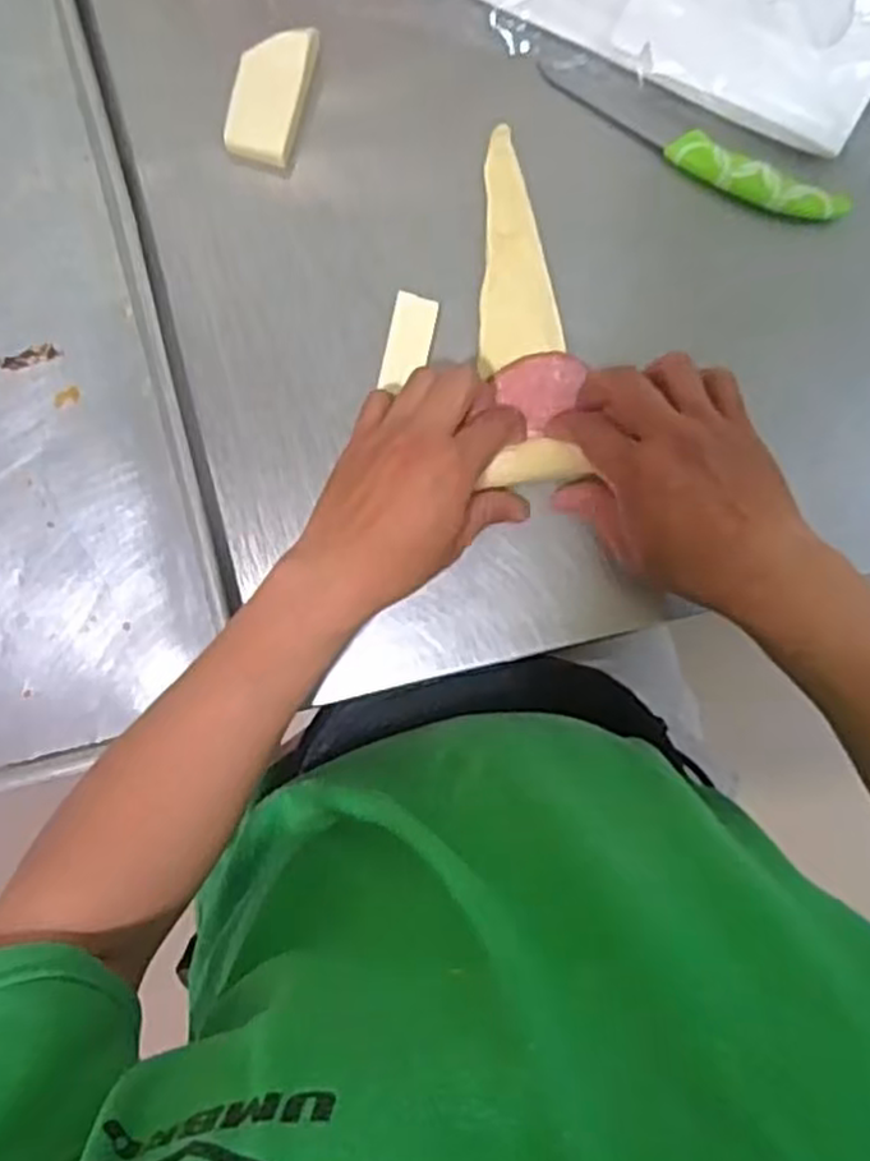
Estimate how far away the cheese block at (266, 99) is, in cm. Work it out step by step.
Opposite edges: (293, 29), (257, 166)
Actual size across the view: about 8.4 cm
Size in the image = sqrt((293 - 257)^2 + (166 - 29)^2) = 142 px
Focal length: about 900 px
Depth = focal length * actual size / size in the image = 900 * 8.4 / 142 = 53.2 cm
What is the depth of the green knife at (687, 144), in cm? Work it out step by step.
Opposite edges: (540, 56), (833, 223)
Actual size across the view: about 19.1 cm
Size in the image = sqrt((833 - 540)^2 + (223 - 56)^2) = 337 px
Depth = focal length * actual size / size in the image = 900 * 19.1 / 337 = 51.0 cm
